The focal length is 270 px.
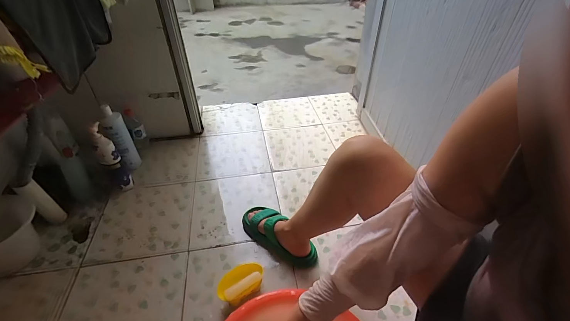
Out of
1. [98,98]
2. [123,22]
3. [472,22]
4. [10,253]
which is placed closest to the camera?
[472,22]

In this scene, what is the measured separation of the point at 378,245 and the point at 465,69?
529 mm

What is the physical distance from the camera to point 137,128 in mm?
1149

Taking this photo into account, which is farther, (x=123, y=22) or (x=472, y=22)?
(x=123, y=22)

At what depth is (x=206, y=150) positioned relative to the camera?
3.888ft

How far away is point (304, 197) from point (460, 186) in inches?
27.70

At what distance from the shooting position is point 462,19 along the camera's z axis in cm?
64.2

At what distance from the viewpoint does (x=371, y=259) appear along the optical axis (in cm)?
38.0

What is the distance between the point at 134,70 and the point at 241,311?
95.1 centimetres

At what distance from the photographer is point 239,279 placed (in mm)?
709

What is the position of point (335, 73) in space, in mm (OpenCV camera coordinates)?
(453, -782, 2400)

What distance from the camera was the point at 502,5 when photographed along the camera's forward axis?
545 millimetres

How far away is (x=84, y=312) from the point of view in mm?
672

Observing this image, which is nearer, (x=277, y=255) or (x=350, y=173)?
(x=350, y=173)

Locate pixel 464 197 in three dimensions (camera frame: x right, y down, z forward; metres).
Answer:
(0.187, 0.038, 0.278)

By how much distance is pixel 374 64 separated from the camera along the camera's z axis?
1.082 meters

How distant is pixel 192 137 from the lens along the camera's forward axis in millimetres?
1258

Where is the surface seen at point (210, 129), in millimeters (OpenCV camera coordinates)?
(-360, -149, 1296)

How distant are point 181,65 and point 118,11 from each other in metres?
0.260

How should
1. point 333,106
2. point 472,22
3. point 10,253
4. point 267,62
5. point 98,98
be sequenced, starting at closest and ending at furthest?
point 472,22 → point 10,253 → point 98,98 → point 333,106 → point 267,62

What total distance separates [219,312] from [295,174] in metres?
0.552

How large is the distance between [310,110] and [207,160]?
63.7 cm
